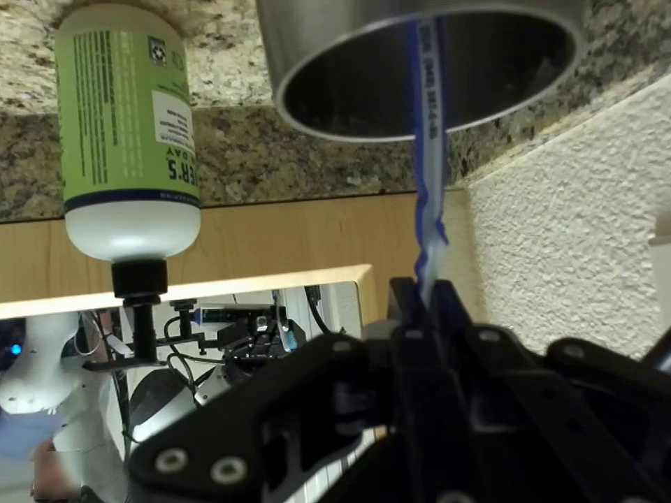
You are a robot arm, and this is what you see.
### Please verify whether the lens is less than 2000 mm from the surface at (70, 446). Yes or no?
yes

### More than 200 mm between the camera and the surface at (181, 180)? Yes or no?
yes

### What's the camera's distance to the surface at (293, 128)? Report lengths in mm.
418 mm

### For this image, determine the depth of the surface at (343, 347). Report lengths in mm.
119 mm

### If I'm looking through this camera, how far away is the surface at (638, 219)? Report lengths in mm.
265 mm

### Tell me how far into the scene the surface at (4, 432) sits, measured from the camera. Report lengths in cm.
242.5 cm

